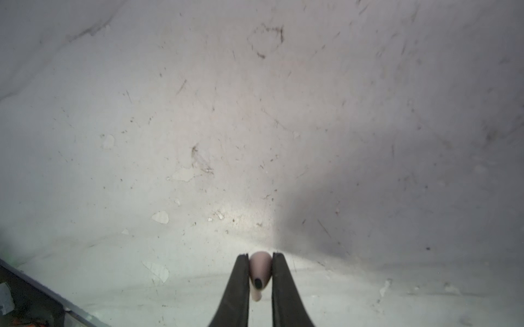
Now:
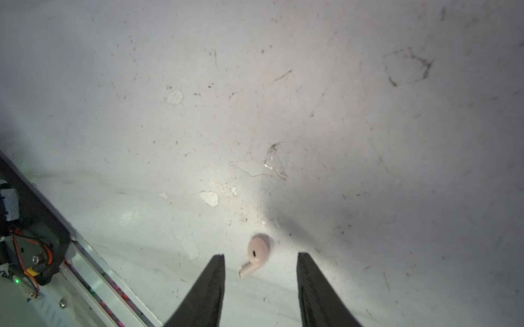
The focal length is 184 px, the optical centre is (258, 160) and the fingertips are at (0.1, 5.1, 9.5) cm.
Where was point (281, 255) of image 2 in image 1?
[233, 243]
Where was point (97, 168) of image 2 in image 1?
[67, 232]
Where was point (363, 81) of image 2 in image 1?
[240, 64]
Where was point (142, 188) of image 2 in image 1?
[107, 233]
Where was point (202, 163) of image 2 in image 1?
[146, 188]
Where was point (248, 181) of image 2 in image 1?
[185, 188]
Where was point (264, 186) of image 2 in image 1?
[199, 186]
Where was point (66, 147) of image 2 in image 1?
[38, 225]
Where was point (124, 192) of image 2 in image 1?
[93, 244]
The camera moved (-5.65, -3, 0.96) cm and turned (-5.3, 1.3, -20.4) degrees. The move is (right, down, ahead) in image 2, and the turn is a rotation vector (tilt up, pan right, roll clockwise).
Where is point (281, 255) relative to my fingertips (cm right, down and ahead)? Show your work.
Match in image 1: (233, 243)
Lens distortion: small
Corrected for the turn = (233, 243) rotated by (5.3, -1.3, 20.4) degrees = (206, 210)
Parallax in x = 206 − 281 = -75 px
Pixels from centre = 206 − 258 = -52 px
Depth = (focal length × move right − pixels from centre × move ahead) / parallax = (184 × (-5.65) − (-52) × 0.96) / (-75) = (-1039.6 − (-49.92)) / (-75) = -989.68 / (-75) = 13.2 cm
Right of the camera ≈ 1.6 cm
Down from the camera ≈ 6.4 cm
From the fingertips = (right, down, depth) − fingertips = (1.6, 6.4, 13.2) − (0.1, 5.1, 9.5) = (1.5, 1.3, 3.7) cm
Would closing now pinch that exact spot? no
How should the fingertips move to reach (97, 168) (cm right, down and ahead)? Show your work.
Match in image 1: (67, 232)
Lens distortion: small
Corrected for the turn = (67, 232) rotated by (5.3, -1.3, 20.4) degrees = (51, 143)
Parallax in x = 51 − 97 = -46 px
Pixels from centre = 51 − 258 = -207 px
Depth = (focal length × move right − pixels from centre × move ahead) / parallax = (184 × (-5.65) − (-207) × 0.96) / (-46) = (-1039.6 − (-198.72)) / (-46) = -840.88 / (-46) = 18.3 cm
Right of the camera = (x − centre x) × depth / focal length = (97 − 258) × 18.3 / 184 = -16.0 cm
Down from the camera = (y − centre y) × depth / focal length = (168 − 160) × 18.3 / 184 = 0.8 cm
From the fingertips = (right, down, depth) − fingertips = (-16.0, 0.8, 18.3) − (0.1, 5.1, 9.5) = (-16.1, -4.3, 8.8) cm
Would closing now pinch that exact spot? no
